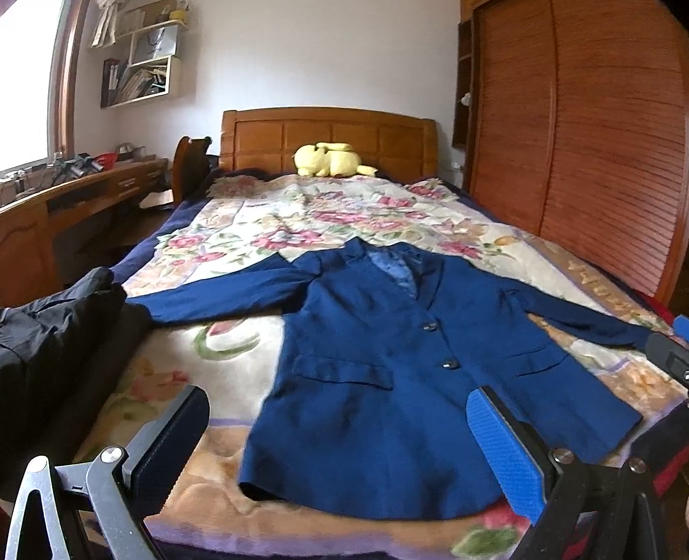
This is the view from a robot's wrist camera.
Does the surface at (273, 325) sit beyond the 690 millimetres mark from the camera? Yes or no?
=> No
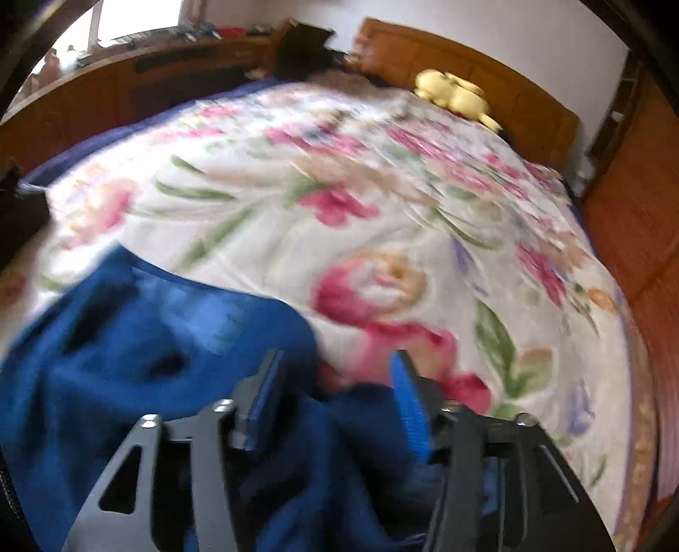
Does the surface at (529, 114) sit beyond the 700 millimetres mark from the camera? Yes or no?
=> Yes
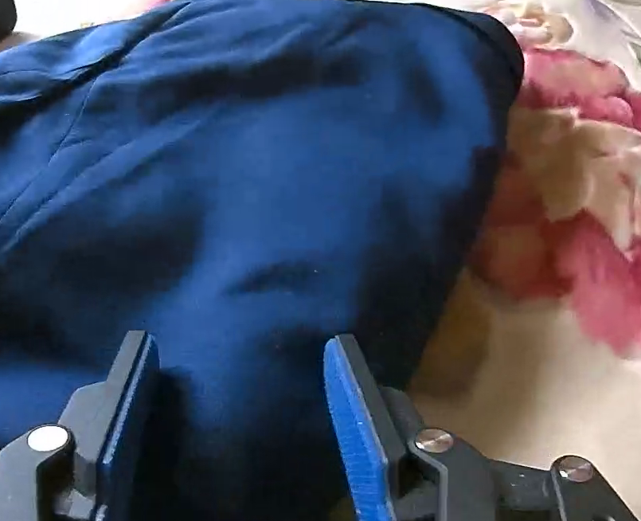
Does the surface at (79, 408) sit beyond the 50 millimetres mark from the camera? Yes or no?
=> Yes
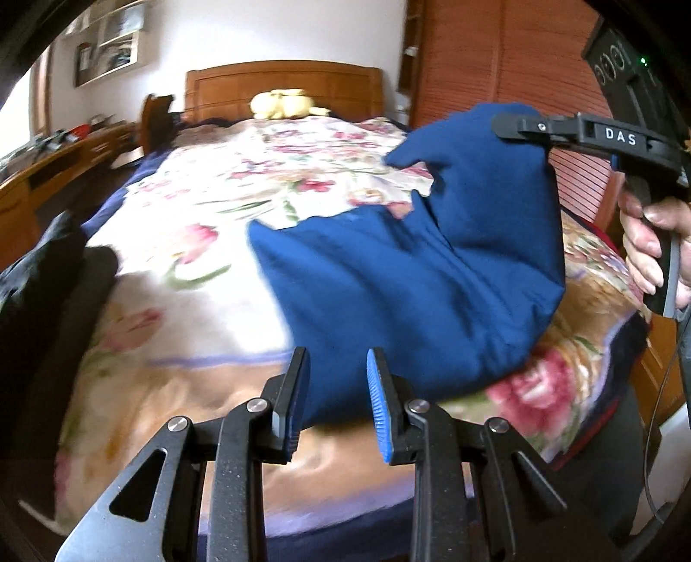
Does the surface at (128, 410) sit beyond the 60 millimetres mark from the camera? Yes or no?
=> Yes
